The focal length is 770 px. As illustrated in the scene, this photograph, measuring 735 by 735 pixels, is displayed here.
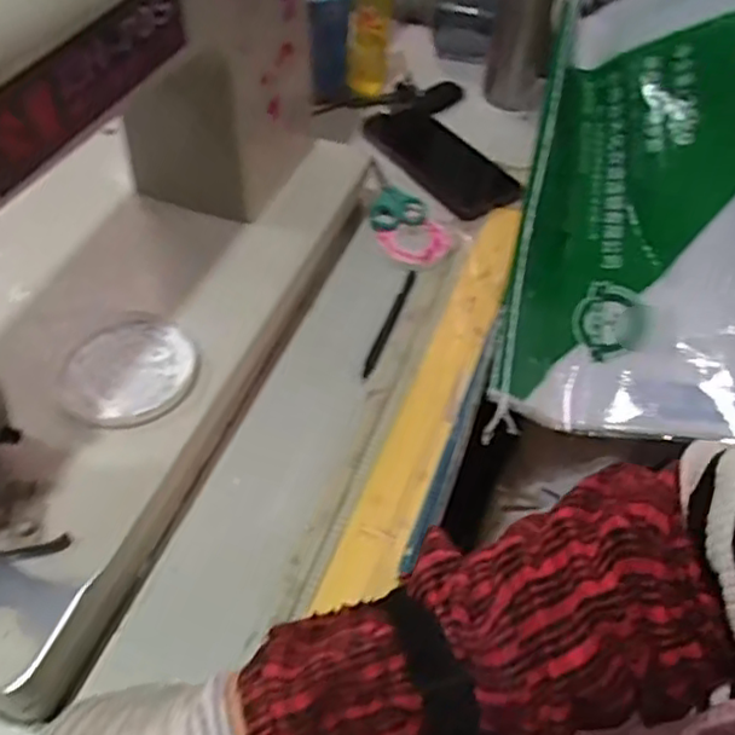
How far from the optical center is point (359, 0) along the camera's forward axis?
0.787 meters

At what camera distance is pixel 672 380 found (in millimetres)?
675

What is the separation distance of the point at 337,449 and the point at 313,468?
2.5 centimetres

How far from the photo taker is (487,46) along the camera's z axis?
0.898 m

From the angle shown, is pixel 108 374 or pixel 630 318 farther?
pixel 630 318

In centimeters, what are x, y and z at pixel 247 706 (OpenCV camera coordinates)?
(-5.0, 14.2, 32.2)

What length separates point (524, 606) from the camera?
32.6 cm

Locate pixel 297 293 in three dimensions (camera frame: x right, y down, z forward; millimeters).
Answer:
(-57, -61, 631)

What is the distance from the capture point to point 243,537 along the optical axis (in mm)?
492

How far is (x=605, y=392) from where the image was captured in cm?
68.6

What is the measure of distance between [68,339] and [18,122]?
0.693 ft

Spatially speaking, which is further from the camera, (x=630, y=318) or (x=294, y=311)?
(x=630, y=318)

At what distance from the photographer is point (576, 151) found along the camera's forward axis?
2.524 feet

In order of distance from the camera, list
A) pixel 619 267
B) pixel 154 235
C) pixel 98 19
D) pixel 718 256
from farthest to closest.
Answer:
pixel 619 267 → pixel 718 256 → pixel 154 235 → pixel 98 19

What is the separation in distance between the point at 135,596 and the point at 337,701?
0.645 feet

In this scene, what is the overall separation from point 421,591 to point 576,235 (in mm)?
500

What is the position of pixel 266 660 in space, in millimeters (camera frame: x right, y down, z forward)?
(-43, 125, 327)

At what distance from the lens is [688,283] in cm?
67.8

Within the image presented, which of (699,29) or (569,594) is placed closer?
(569,594)

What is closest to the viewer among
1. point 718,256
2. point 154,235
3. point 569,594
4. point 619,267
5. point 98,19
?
point 569,594

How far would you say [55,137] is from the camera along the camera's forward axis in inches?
14.22

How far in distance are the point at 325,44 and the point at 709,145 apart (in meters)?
0.377

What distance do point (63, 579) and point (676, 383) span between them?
20.33 inches
